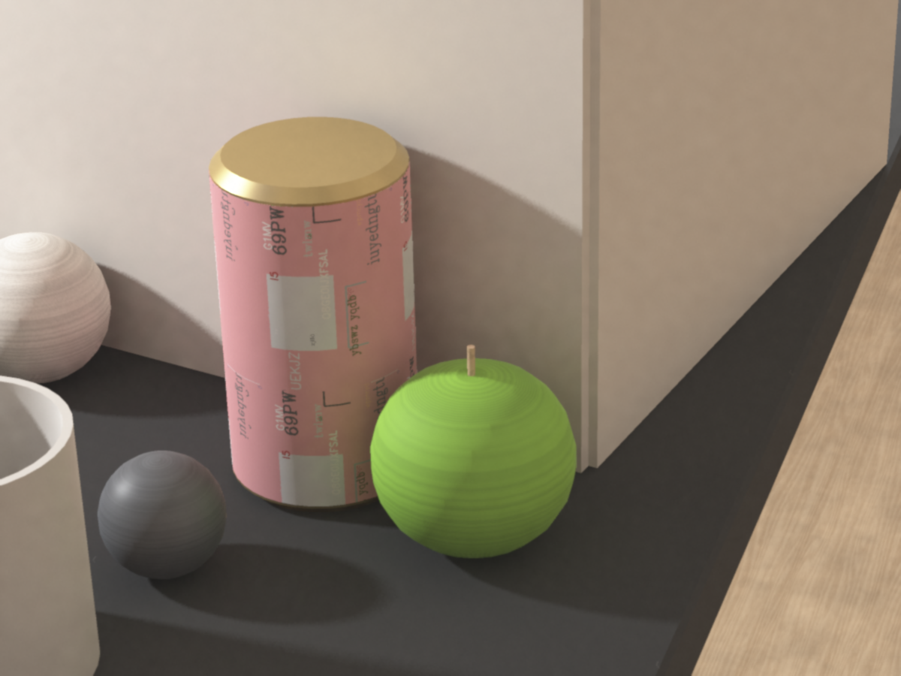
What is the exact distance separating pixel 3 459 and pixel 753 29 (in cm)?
32.2

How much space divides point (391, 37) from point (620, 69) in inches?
3.05

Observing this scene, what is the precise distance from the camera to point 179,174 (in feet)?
2.745

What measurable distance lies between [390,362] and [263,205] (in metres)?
0.074

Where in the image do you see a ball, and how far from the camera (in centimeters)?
[161,514], 72.6 centimeters

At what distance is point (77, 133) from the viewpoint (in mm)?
853

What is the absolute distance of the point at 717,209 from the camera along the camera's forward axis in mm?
855

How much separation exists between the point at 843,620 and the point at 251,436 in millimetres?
1308

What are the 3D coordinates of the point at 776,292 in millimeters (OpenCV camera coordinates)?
(131, -18, 922)

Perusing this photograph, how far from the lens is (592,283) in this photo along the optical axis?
0.772 metres

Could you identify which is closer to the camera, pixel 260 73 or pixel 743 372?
pixel 260 73

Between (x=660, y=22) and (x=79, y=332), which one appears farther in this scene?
(x=79, y=332)

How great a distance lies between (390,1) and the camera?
75.7 cm

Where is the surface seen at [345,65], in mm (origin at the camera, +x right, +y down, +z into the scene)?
(-36, -92, 778)

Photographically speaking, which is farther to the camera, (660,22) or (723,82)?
(723,82)

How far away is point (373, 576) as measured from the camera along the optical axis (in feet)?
2.461

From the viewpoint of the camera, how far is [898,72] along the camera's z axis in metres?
1.127

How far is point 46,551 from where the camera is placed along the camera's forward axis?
2.191ft
